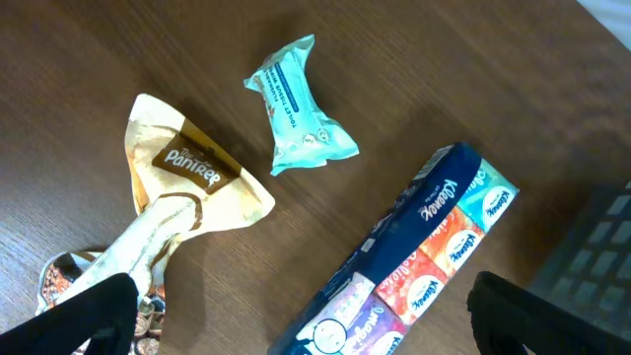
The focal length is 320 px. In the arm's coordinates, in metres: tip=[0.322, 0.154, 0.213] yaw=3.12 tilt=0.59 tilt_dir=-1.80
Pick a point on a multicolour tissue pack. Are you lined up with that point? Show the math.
Multicolour tissue pack: pixel (380, 292)
Spot straight below the gripper: (284, 239)
Gap right in the picture ≈ 0.079 m
Gap up in the picture ≈ -0.039 m
Picture right, in the arm's axes = (cos(yaw), sin(yaw)) = (cos(3.12), sin(3.12)) = (-1.000, 0.022)
Picture up, in the arm's axes = (-sin(yaw), cos(yaw)) = (-0.022, -1.000)
Move = gap right × picture right + gap up × picture up = 0.079 × (-1.000, 0.022) + (-0.039) × (-0.022, -1.000) = (-0.078, 0.041) m
New position = tip + move = (0.322, 0.154) + (-0.078, 0.041) = (0.244, 0.195) m
Length of the move = √((-0.078)² + 0.041²) = 0.088 m
Lined up (within 0.02 m)? 0.088 ≥ 0.02, so no
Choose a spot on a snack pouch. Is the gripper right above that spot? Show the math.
Snack pouch: pixel (200, 196)
Spot straight below the gripper: (284, 239)
Gap right in the picture ≈ -0.072 m
Gap up in the picture ≈ 0.038 m
Picture right, in the arm's axes = (cos(yaw), sin(yaw)) = (cos(3.12), sin(3.12)) = (-1.000, 0.022)
Picture up, in the arm's axes = (-sin(yaw), cos(yaw)) = (-0.022, -1.000)
Move = gap right × picture right + gap up × picture up = -0.072 × (-1.000, 0.022) + 0.038 × (-0.022, -1.000) = (0.071, -0.040) m
New position = tip + move = (0.322, 0.154) + (0.071, -0.040) = (0.393, 0.114) m
Length of the move = √(0.071² + (-0.040)²) = 0.081 m
Lined up (within 0.02 m)? 0.081 ≥ 0.02, so no
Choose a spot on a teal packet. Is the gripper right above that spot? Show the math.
Teal packet: pixel (312, 139)
Spot straight below the gripper: (284, 239)
Gap right in the picture ≈ 0.022 m
Gap up in the picture ≈ 0.090 m
Picture right, in the arm's axes = (cos(yaw), sin(yaw)) = (cos(3.12), sin(3.12)) = (-1.000, 0.022)
Picture up, in the arm's axes = (-sin(yaw), cos(yaw)) = (-0.022, -1.000)
Move = gap right × picture right + gap up × picture up = 0.022 × (-1.000, 0.022) + 0.090 × (-0.022, -1.000) = (-0.024, -0.090) m
New position = tip + move = (0.322, 0.154) + (-0.024, -0.090) = (0.298, 0.064) m
Length of the move = √((-0.024)² + (-0.090)²) = 0.093 m
Lined up (within 0.02 m)? 0.093 ≥ 0.02, so no
